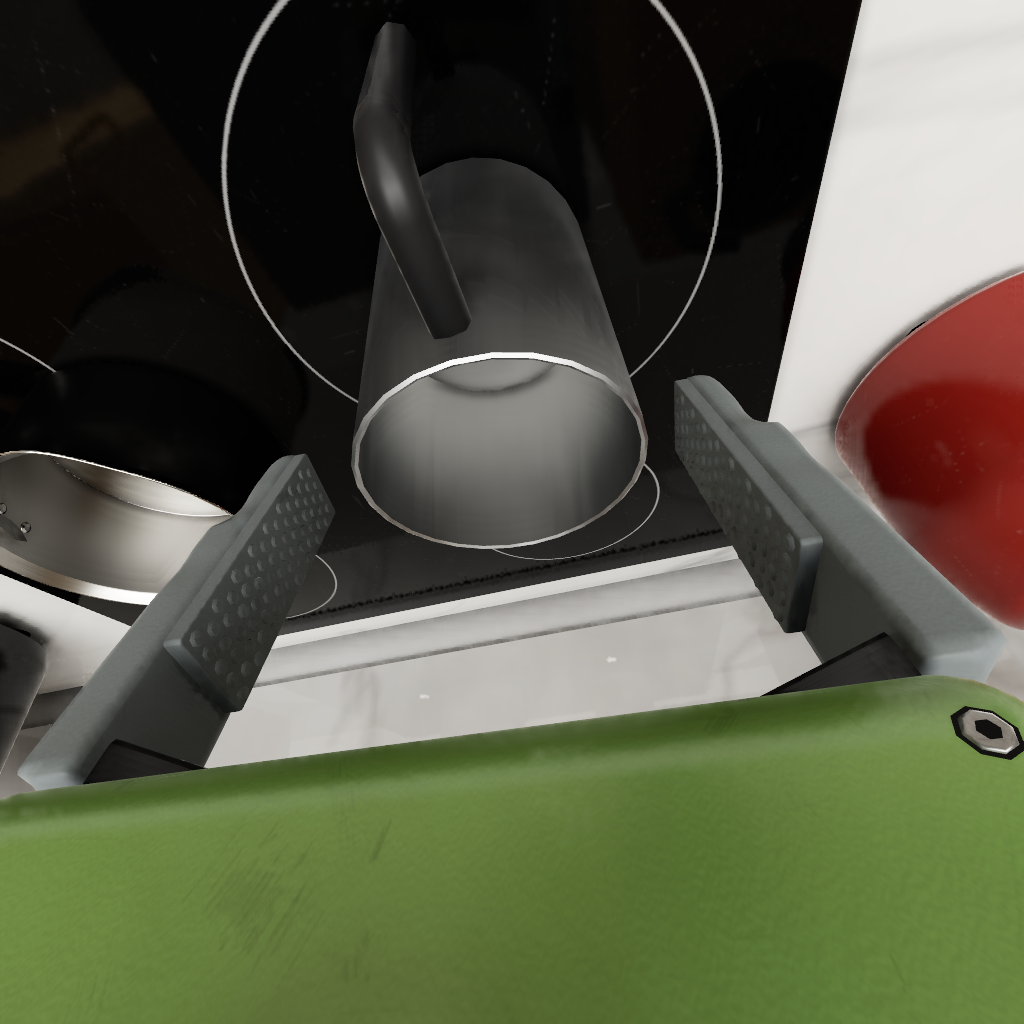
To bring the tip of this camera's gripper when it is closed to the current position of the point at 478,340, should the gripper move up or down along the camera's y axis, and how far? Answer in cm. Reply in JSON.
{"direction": "up", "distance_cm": 2.5}

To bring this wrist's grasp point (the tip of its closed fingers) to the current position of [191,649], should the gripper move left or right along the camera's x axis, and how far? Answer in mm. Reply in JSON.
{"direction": "left", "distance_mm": 52}

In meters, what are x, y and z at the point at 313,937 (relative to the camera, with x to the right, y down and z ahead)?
(-0.015, 0.032, 0.037)

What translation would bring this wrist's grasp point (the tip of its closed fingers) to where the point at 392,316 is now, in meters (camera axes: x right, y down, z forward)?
(-0.029, -0.040, 0.002)

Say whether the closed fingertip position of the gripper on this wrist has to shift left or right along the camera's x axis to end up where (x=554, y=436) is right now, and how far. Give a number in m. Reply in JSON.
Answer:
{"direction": "right", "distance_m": 0.024}

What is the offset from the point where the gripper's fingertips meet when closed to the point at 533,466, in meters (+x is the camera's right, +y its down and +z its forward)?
(0.015, -0.002, 0.068)

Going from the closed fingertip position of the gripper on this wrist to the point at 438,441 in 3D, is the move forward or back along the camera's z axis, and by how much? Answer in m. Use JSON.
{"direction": "forward", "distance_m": 0.070}

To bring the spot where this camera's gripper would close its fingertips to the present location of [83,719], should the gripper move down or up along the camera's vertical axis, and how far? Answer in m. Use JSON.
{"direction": "down", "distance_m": 0.049}

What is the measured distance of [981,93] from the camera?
19.2 cm

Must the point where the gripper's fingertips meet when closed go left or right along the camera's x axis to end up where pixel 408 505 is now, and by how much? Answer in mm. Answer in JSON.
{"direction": "left", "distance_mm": 32}

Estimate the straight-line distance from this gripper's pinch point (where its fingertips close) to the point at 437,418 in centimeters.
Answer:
8.6

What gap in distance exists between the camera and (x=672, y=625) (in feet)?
1.537

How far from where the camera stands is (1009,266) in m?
0.255

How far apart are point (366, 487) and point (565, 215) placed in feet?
0.416

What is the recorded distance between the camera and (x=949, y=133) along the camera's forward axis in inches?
7.98

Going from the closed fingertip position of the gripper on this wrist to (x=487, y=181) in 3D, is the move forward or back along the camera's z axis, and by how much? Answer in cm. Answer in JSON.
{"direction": "forward", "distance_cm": 3.0}

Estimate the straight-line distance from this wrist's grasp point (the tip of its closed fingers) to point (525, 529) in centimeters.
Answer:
5.8

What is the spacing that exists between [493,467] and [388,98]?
13.3 centimetres

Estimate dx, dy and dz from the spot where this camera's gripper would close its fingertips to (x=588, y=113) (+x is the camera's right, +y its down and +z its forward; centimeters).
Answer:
(3.4, -12.8, 3.7)
